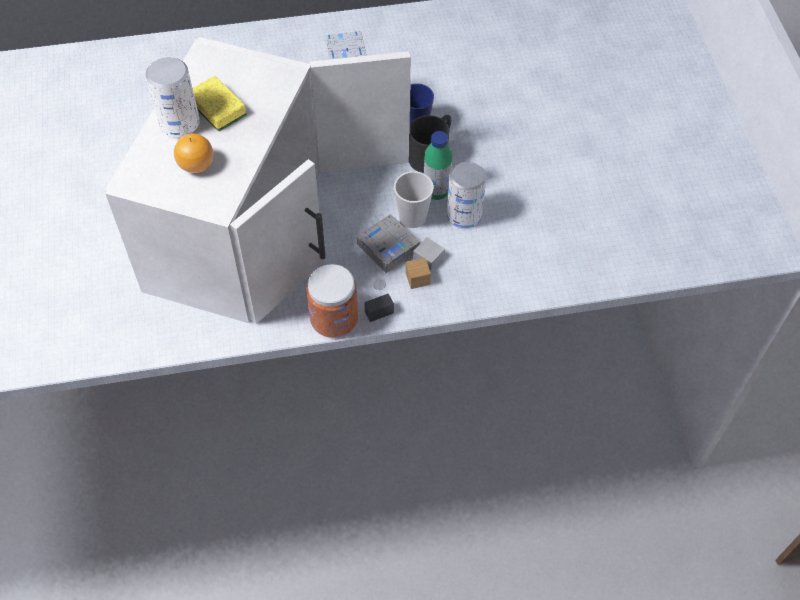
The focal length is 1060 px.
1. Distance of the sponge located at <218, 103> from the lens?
~173 cm.
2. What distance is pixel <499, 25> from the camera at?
~227 cm.
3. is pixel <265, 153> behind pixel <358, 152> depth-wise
No.
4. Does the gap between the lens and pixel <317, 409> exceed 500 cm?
No.
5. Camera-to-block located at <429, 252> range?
~193 cm.
